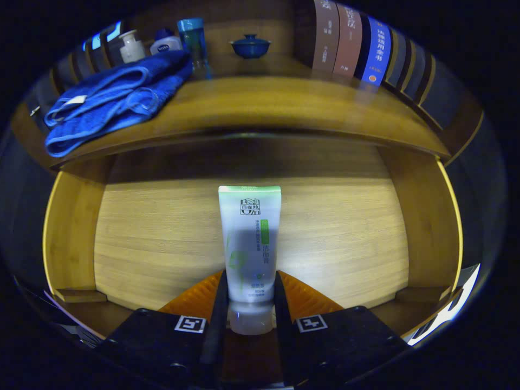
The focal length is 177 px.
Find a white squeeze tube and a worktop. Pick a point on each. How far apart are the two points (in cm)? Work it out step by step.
White squeeze tube: at (250, 243), depth: about 10.8 cm
Worktop: at (280, 108), depth: about 11.7 cm
Offset in the image plane: about 11.5 cm
Depth offset = 11.7 - 10.8 = 0.9 cm
Total distance = sqrt(offset in the image plane^2 + depth offset^2) = sqrt(11.5^2 + 0.9^2) = 11.5 cm
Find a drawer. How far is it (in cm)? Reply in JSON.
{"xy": [145, 238], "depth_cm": 20.1}
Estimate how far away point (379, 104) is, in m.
0.13
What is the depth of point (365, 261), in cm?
18.4
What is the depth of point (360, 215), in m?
0.21
